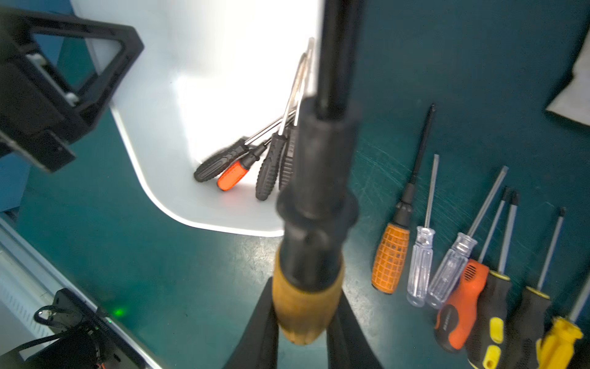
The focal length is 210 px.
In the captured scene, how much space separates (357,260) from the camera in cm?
23.3

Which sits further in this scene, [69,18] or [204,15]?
[204,15]

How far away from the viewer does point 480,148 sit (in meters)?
0.20

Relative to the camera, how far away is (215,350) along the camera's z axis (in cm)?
28.3

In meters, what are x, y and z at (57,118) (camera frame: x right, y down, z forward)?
(-0.133, -0.031, 0.116)

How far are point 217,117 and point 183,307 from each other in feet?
0.83

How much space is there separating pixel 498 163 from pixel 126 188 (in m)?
0.47

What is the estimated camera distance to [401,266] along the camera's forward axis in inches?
7.95

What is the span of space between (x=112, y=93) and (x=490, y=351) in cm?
35.8

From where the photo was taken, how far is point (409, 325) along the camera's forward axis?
0.727ft

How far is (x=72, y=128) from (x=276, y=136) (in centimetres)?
14.2

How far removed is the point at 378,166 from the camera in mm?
225

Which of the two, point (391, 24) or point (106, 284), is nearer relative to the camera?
point (391, 24)

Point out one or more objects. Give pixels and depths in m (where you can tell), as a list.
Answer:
- screwdriver (314,191)
- mat (192,271): 0.290 m
- storage box (198,80): 0.213 m

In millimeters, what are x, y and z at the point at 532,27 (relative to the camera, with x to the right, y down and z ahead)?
(221, -130, 190)

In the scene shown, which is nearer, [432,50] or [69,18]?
[69,18]

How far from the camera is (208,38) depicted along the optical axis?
7.81 inches

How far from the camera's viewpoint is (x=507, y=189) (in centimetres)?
19.6
